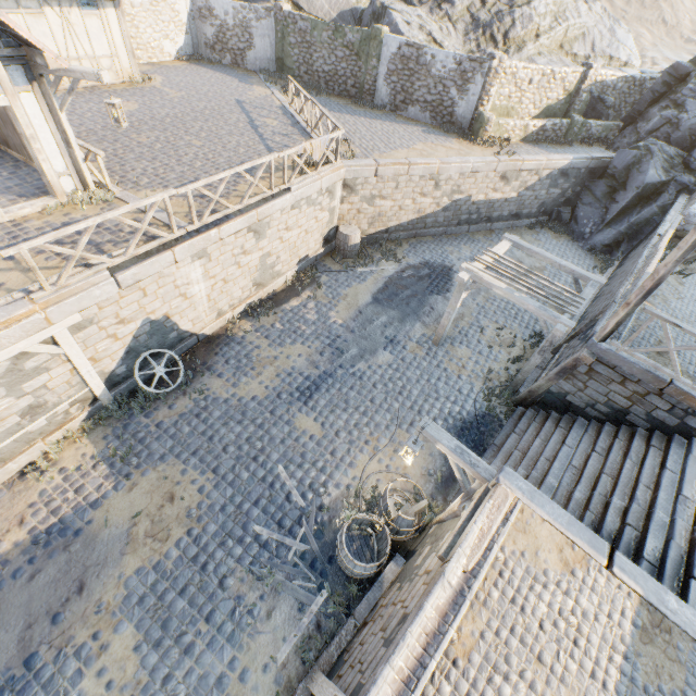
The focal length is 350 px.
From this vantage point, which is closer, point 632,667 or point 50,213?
point 632,667

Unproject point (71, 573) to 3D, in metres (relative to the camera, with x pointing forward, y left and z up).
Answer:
(6.62, 5.26, -4.29)

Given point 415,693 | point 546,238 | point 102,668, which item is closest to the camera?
point 415,693

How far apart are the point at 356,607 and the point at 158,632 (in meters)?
3.58

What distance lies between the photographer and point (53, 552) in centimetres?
680

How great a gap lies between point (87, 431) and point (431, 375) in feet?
30.8

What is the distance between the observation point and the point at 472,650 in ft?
13.1

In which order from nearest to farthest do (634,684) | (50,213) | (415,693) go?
(415,693) → (634,684) → (50,213)

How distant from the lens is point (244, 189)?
10859 mm

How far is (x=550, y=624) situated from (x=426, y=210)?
1518 centimetres

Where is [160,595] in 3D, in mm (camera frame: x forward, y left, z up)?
(6559, 3535, -4663)

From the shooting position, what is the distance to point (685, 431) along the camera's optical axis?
7641mm

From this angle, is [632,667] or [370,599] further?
[370,599]

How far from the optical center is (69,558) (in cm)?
677

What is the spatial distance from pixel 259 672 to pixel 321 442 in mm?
4459

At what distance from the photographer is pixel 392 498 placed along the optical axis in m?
8.26

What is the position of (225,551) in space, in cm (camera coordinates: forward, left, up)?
(715, 251, -419)

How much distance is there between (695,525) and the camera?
6168 millimetres

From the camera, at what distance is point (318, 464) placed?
8617 mm

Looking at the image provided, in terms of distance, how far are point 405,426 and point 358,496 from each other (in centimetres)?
242

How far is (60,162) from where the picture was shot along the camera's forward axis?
8.70 m

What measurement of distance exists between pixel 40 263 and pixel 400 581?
9.77 m

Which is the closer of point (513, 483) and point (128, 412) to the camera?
point (513, 483)
